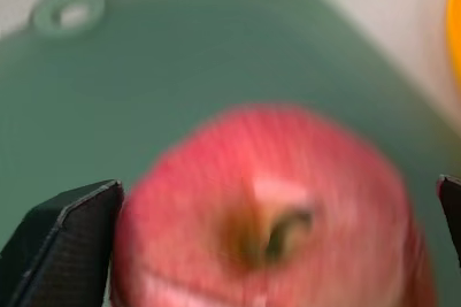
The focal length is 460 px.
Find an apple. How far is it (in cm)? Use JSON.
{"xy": [273, 296], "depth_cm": 7.6}
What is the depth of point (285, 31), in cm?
20.6
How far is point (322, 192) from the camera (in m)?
0.088
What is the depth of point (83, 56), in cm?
21.1
